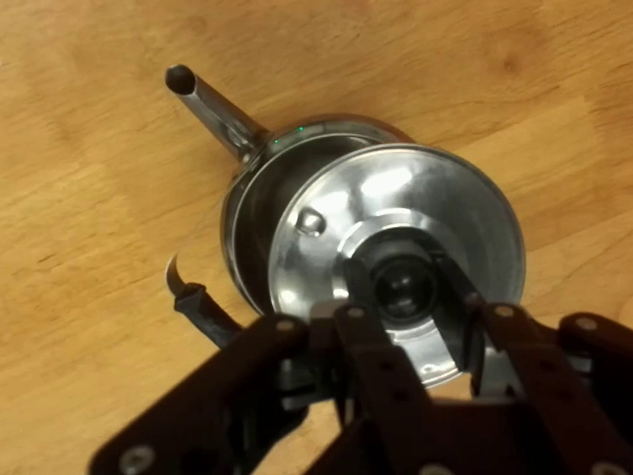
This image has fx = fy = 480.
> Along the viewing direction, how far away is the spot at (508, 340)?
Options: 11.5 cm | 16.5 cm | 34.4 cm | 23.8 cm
11.5 cm
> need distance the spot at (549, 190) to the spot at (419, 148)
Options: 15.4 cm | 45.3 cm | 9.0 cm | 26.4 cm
15.4 cm
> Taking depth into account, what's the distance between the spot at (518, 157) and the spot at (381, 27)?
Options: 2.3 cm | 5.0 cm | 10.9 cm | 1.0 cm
10.9 cm
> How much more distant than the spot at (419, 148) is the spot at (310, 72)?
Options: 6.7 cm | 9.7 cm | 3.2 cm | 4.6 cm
9.7 cm
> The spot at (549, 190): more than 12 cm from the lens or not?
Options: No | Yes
Yes
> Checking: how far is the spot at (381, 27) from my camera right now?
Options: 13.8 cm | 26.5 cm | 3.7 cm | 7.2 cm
26.5 cm
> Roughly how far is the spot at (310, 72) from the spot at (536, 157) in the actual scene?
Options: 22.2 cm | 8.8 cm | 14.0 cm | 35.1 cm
14.0 cm
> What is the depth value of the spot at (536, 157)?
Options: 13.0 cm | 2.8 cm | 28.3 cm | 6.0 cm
28.3 cm
